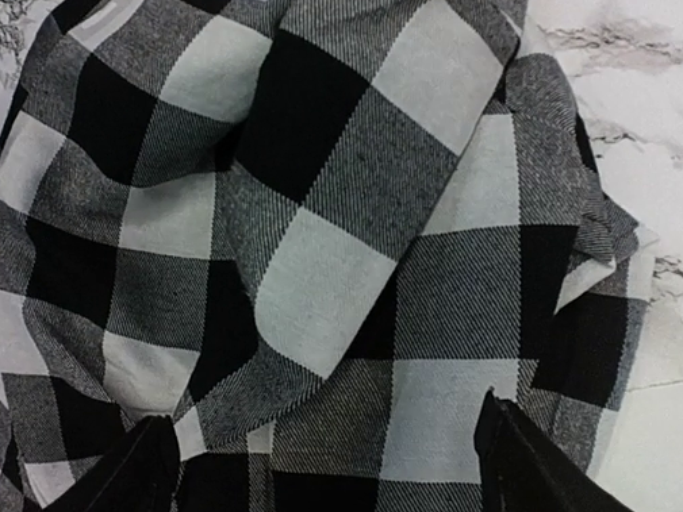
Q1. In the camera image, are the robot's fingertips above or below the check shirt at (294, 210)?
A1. below

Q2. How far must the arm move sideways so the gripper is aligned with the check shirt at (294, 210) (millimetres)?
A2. left by 6 millimetres

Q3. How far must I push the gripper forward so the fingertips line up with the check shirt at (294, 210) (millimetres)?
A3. approximately 50 millimetres

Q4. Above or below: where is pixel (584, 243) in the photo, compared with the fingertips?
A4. above

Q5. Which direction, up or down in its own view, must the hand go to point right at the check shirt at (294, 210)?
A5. up

